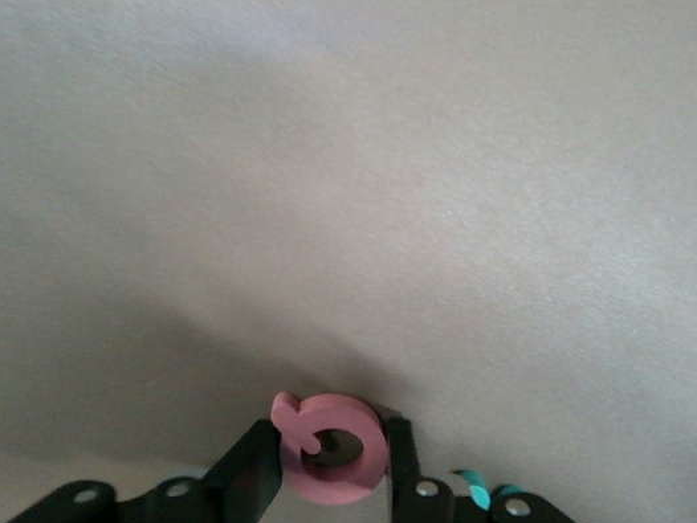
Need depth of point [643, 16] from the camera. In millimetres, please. 137 millimetres
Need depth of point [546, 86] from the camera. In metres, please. 0.139 metres
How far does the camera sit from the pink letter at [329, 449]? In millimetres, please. 157 millimetres
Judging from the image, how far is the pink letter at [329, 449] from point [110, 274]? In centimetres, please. 8.2 centimetres
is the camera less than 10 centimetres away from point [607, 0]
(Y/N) N
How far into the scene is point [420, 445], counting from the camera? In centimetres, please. 15.7 centimetres
